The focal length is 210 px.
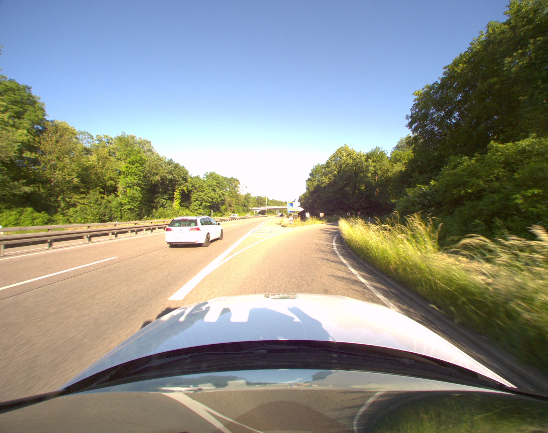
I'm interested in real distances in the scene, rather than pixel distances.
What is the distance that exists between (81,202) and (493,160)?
45082 mm

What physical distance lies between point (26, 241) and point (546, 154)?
2146 cm

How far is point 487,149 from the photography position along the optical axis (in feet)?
33.1

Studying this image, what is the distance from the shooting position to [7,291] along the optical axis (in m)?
4.13

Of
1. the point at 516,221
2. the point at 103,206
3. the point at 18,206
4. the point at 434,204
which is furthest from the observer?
the point at 103,206

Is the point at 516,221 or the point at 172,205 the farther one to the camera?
the point at 172,205

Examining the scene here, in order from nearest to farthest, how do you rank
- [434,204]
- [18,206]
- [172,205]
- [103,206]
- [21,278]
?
1. [21,278]
2. [434,204]
3. [18,206]
4. [103,206]
5. [172,205]

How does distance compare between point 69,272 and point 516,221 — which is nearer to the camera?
point 69,272

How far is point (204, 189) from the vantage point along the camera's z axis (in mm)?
73530

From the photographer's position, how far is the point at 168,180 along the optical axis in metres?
58.0

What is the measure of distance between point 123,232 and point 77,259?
37.3 ft

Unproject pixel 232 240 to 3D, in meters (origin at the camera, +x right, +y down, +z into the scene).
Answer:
(-2.64, 1.46, 11.97)

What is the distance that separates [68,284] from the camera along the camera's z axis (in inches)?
180

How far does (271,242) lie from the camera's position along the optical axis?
11.2m

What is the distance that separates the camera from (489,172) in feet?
31.7

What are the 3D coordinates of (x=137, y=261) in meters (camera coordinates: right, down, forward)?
(-4.66, 1.51, 6.81)

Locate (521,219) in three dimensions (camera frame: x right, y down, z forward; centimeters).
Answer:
(775, 13, 651)

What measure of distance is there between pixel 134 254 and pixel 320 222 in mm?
25380

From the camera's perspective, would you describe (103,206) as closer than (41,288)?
No

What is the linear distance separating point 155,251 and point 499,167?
54.7 ft

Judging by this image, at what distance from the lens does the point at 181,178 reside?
210ft

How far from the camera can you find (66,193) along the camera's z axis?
33.7 m

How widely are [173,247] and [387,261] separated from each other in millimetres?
7018
